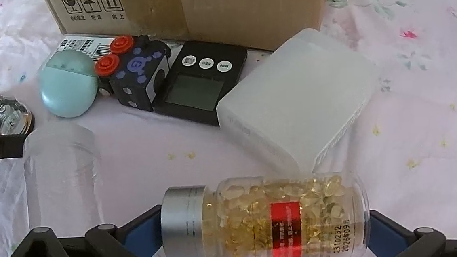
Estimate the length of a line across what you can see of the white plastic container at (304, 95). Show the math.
Actual span ≈ 6.1 cm
Edge pixels: (258, 67), (343, 133)
Span in pixels = √((343 − 258)² + (133 − 67)²) = 108 px
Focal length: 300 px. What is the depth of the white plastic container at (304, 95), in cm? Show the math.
Depth = focal length × actual span / span in pixels = 300 × 6.1 / 108 = 16.9 cm
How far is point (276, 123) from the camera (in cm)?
15.0
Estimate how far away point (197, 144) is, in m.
0.18
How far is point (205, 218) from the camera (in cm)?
12.2
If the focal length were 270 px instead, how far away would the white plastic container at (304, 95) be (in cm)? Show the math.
Depth = focal length × actual span / span in pixels = 270 × 6.1 / 108 = 15.2 cm
